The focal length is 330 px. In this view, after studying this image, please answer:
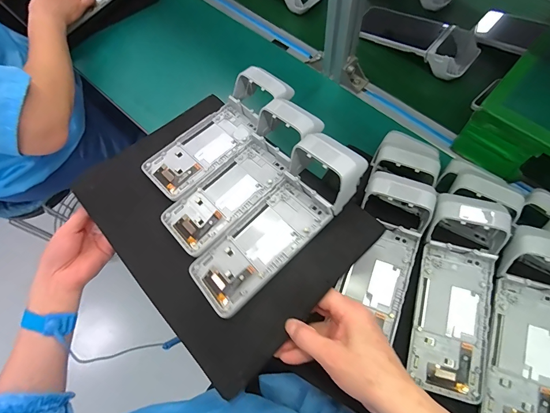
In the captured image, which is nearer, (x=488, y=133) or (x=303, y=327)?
(x=303, y=327)

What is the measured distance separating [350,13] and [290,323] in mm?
419

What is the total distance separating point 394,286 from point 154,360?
0.940 m

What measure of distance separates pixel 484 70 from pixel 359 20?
0.818 feet

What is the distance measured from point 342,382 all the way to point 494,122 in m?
0.382

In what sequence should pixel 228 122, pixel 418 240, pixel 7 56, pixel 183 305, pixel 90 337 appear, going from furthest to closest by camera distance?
pixel 90 337
pixel 7 56
pixel 228 122
pixel 418 240
pixel 183 305

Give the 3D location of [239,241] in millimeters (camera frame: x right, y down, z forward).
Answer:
(-42, 42, 394)

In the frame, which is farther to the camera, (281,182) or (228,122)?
(228,122)

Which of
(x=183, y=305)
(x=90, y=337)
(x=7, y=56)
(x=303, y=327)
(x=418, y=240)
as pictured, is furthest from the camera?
(x=90, y=337)

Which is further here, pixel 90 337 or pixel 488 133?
pixel 90 337

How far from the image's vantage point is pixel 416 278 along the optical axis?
1.353ft

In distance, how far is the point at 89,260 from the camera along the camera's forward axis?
0.450 m

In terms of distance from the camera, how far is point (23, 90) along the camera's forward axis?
0.476 m

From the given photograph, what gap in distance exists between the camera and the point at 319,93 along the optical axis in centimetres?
59.2

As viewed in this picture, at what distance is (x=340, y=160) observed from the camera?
350 millimetres

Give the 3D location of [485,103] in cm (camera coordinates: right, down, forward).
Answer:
(27.7, -13.6, 44.0)

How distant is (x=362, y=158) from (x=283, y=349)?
22.1cm

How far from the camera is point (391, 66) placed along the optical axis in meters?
0.630

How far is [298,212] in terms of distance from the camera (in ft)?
1.265

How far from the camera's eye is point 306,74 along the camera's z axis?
592 millimetres

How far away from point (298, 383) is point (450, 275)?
0.907 feet

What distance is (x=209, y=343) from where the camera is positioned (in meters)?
0.365

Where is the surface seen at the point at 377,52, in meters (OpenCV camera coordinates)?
(0.190, -0.286, 0.620)
